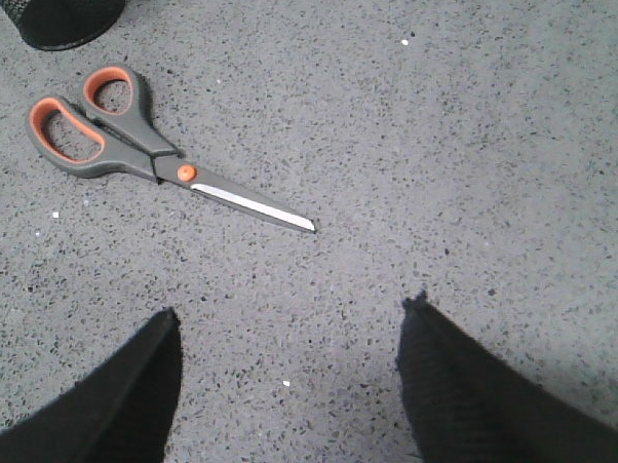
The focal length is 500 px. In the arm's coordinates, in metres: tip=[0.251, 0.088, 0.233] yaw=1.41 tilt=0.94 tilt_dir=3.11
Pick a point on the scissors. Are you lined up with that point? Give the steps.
Scissors: at (132, 149)
Spot straight below the gripper: (346, 426)
Offset right in the image ≈ -0.111 m
Offset up in the image ≈ 0.153 m
Image right, in the arm's axes = (cos(yaw), sin(yaw)) = (cos(1.41), sin(1.41)) = (0.160, 0.987)
Image up, in the arm's axes = (-sin(yaw), cos(yaw)) = (-0.987, 0.160)
Move = offset right * image right + offset up * image up = -0.111 * (0.160, 0.987) + 0.153 * (-0.987, 0.160) = (-0.169, -0.085) m
Target = tip + move = (0.251, 0.088) + (-0.169, -0.085) = (0.082, 0.003) m
Length of the move = sqrt((-0.169)^2 + (-0.085)^2) = 0.189 m
Lined up (within 0.02 m)? 0.189 >= 0.02, so no
